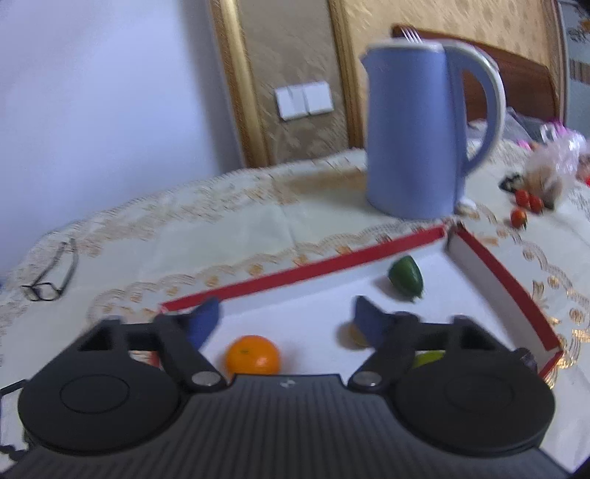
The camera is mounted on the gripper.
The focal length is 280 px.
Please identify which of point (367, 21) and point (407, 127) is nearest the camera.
point (407, 127)

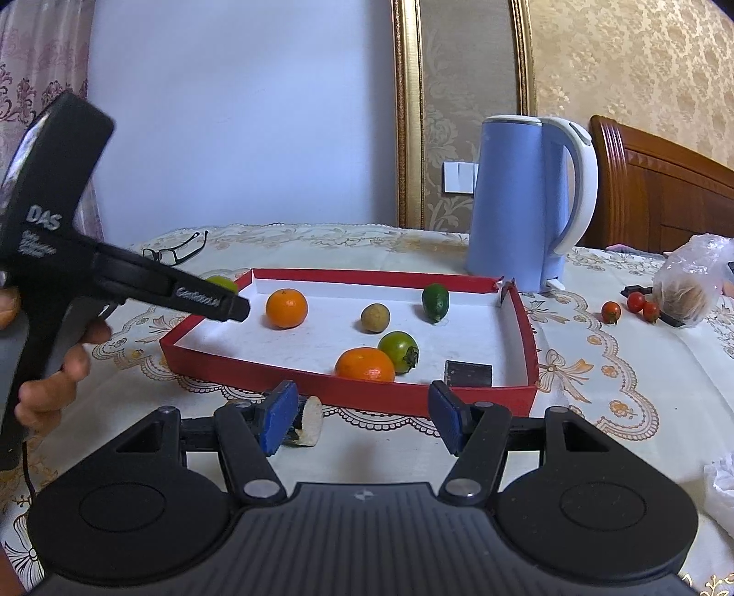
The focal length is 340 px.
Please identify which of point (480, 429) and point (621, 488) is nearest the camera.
point (621, 488)

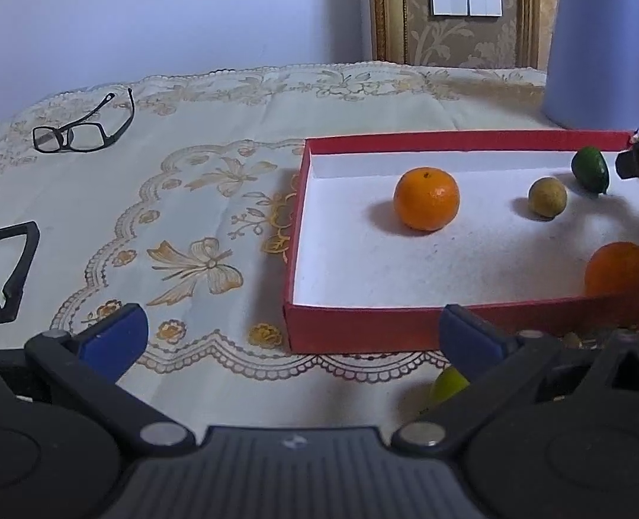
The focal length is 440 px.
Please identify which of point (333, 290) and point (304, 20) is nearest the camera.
point (333, 290)

